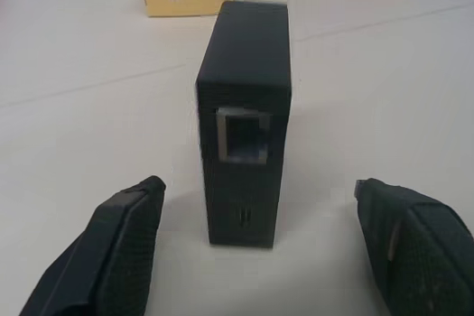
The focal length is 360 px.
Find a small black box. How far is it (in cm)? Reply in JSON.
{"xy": [245, 118], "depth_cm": 7.3}
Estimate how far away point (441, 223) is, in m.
0.069
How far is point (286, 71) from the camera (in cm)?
7.2
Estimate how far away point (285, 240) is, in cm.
10.6
